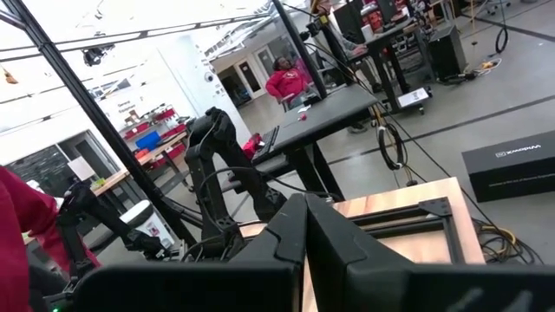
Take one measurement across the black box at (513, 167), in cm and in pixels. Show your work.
True span ≈ 32.8 cm
Edges: (508, 141), (520, 195)
Span in the image = √((520 − 508)² + (195 − 141)²) = 55 px
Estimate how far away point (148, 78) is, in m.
4.648
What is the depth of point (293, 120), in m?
1.412
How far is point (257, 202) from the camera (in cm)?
69.7
